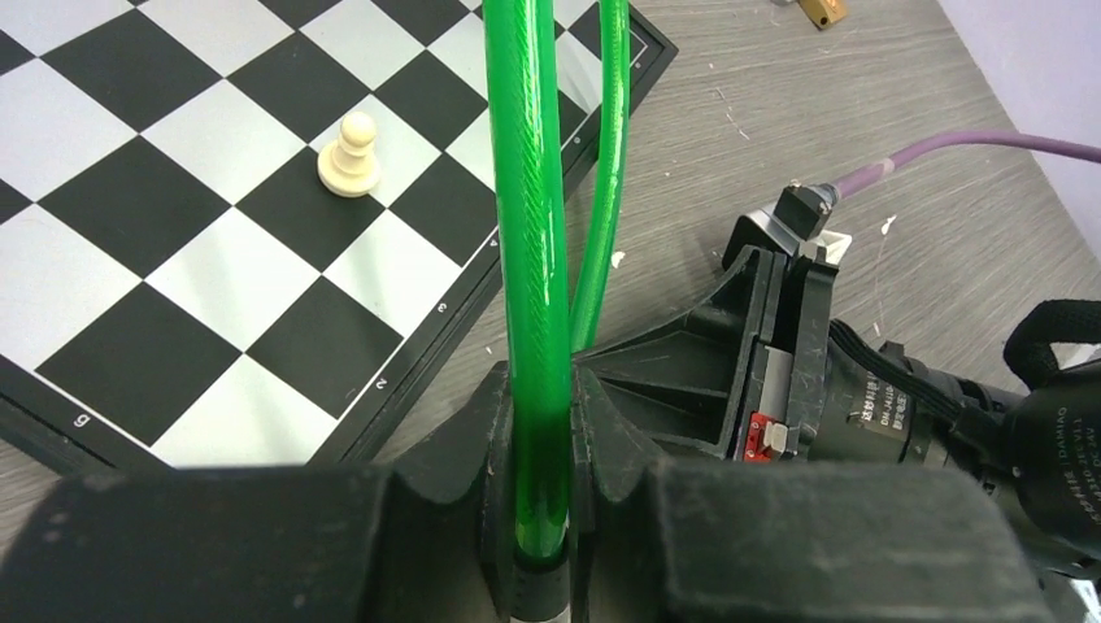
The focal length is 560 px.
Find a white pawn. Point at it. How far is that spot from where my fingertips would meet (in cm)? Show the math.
Where the fingertips would meet: at (538, 382), depth ≈ 14.9 cm
White pawn: at (349, 171), depth ≈ 19.3 cm
Forward = object depth − fingertip depth = 19.3 − 14.9 = 4.4 cm
Right of the fingertips ≈ -6.6 cm
Down from the fingertips ≈ -6.7 cm
Total distance = √(forward² + right² + down²) = √(4.4² + (-6.6)² + (-6.7)²) = 10.4 cm
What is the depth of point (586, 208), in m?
0.269
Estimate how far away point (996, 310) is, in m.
0.409
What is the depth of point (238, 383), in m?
0.167
